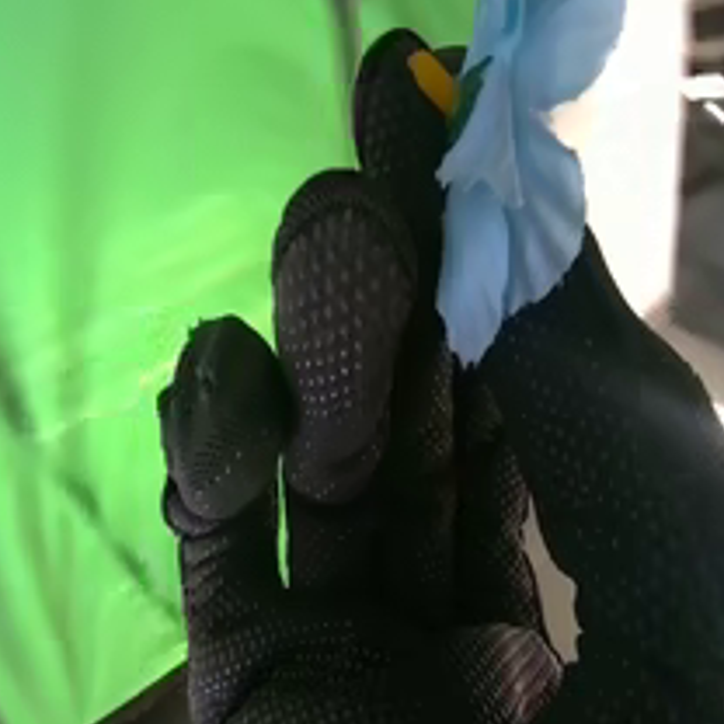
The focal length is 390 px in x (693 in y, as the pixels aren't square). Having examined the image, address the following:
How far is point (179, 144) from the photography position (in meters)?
1.005

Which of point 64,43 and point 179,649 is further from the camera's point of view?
point 179,649

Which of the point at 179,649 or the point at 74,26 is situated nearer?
the point at 74,26

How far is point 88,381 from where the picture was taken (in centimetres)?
103.1

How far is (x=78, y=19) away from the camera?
2.926ft

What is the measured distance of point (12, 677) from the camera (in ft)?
3.761

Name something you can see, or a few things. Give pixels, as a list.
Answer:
- blue flower (520, 154)

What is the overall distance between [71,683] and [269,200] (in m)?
1.013

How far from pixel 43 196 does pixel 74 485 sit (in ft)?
1.429

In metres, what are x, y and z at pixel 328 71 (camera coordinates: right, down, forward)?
(-0.097, -0.480, 1.149)

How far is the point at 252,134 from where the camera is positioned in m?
1.079

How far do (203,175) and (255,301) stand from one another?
23.5 cm

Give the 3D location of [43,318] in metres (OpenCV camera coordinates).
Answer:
(-0.799, -0.061, 0.984)

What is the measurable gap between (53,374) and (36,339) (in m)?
0.061

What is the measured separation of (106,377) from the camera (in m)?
1.039

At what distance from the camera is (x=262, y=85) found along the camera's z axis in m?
1.073

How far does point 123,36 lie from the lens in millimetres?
926
